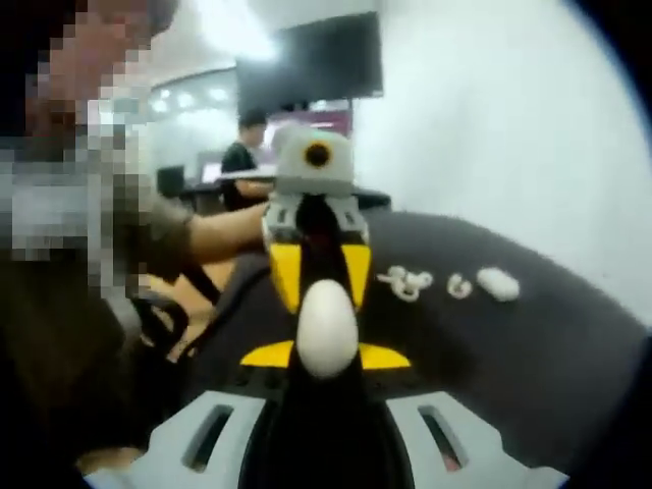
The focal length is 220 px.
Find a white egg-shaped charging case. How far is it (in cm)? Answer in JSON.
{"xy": [326, 328], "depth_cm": 9.8}
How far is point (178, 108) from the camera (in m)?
1.850
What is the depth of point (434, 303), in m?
0.185
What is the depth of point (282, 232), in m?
0.160
